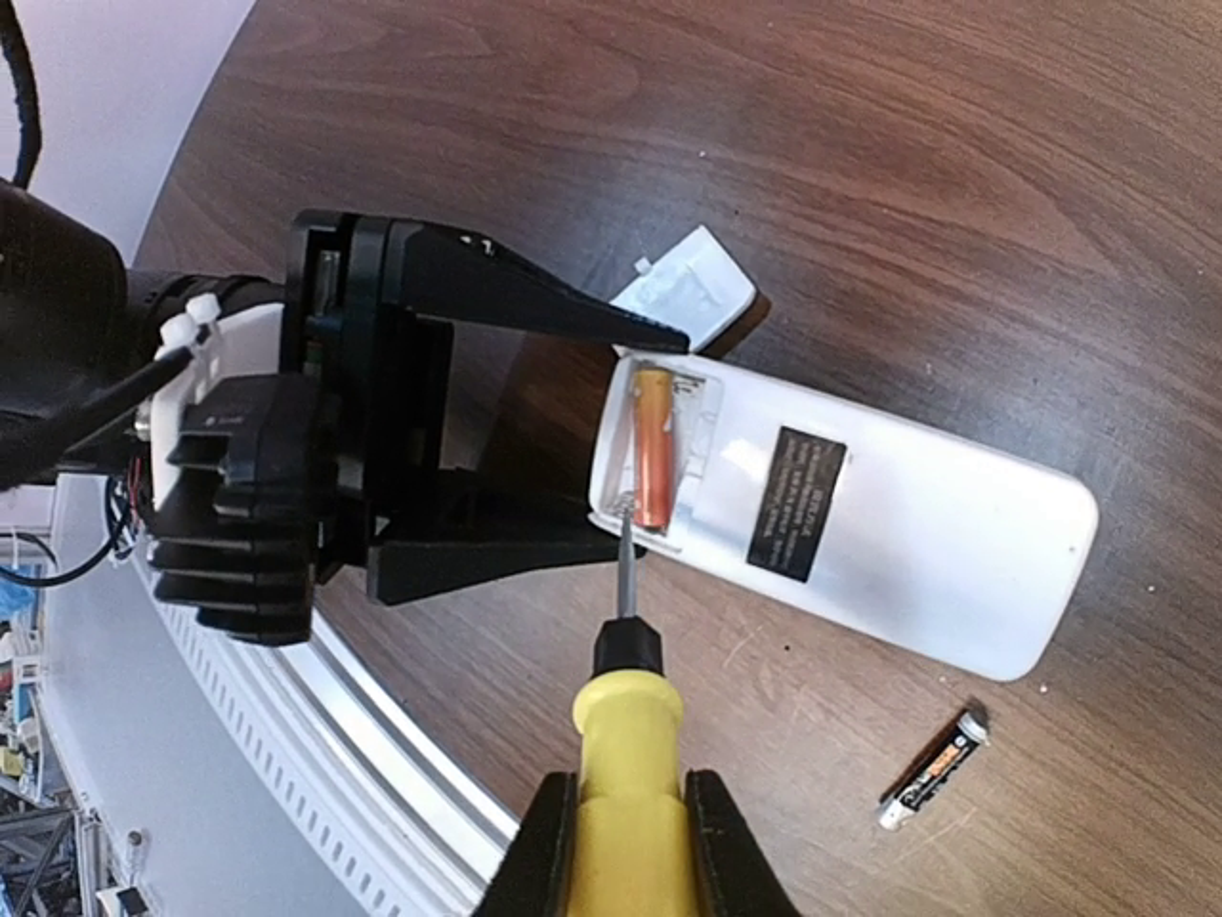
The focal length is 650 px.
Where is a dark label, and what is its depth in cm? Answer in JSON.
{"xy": [804, 472], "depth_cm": 15.3}
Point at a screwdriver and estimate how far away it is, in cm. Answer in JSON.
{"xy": [631, 845], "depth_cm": 7.0}
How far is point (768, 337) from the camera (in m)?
0.194
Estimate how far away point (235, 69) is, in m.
0.390
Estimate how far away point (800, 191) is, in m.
0.191
